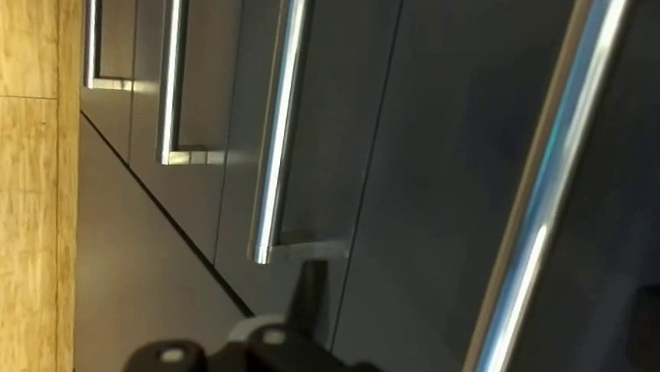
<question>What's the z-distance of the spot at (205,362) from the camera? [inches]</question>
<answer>Close to 4.3in.</answer>
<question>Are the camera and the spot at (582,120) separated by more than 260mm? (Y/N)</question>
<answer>N.</answer>
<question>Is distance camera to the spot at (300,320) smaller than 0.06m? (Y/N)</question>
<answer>N.</answer>
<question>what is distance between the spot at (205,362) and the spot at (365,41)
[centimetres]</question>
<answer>About 20.1cm, straight-line.</answer>
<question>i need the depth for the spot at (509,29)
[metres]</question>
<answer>Maybe 0.205m.</answer>
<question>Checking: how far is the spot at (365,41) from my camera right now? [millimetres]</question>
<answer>I'd estimate 275mm.</answer>
